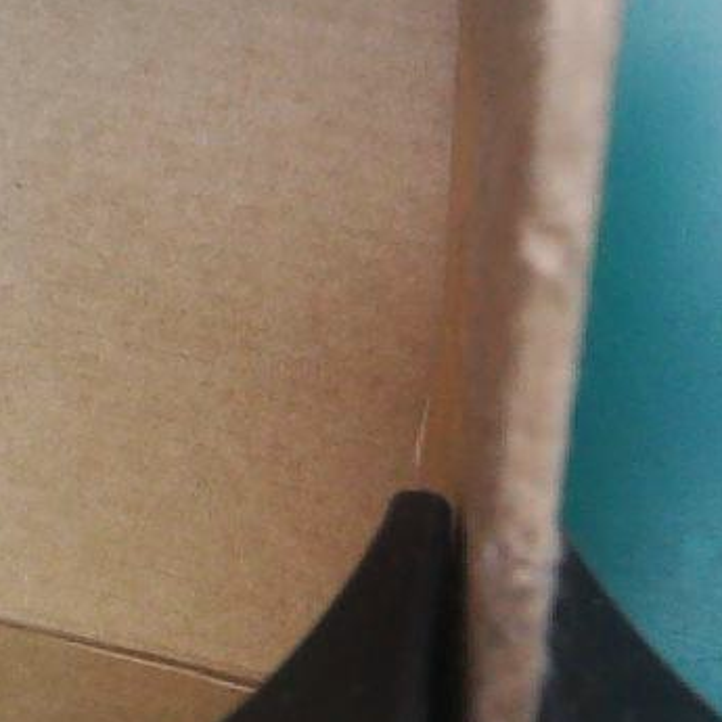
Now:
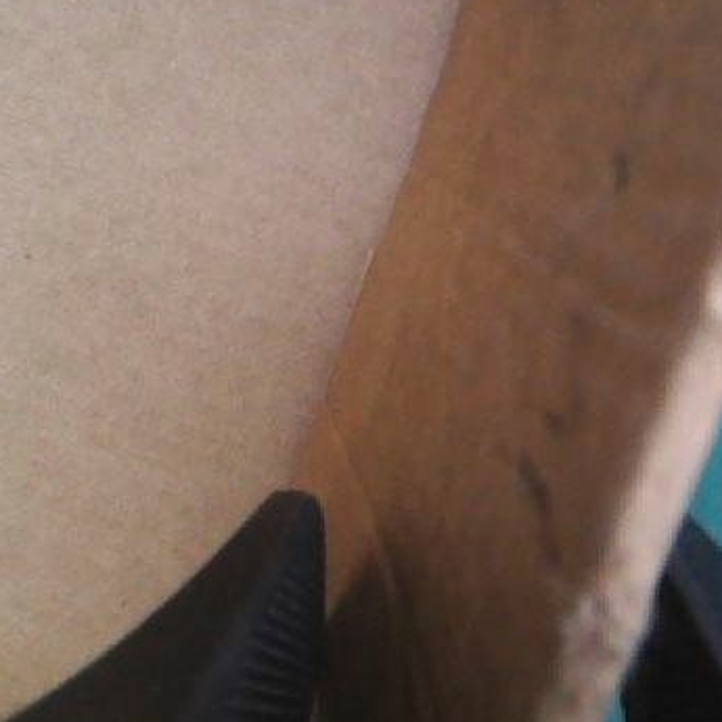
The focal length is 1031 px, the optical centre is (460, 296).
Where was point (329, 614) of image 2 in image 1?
moved
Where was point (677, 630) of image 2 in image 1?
on the gripper
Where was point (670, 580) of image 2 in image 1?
on the gripper
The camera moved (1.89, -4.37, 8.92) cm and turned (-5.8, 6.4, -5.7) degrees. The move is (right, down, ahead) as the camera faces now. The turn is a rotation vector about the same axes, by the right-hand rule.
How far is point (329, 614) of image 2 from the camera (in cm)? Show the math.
In image 1: it moved, so can't triangulate
Depth by eye ≈ 13.0 cm
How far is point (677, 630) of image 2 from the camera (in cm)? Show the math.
In image 1: it moves with the camera, so can't triangulate
Depth by eye ≈ 9.6 cm
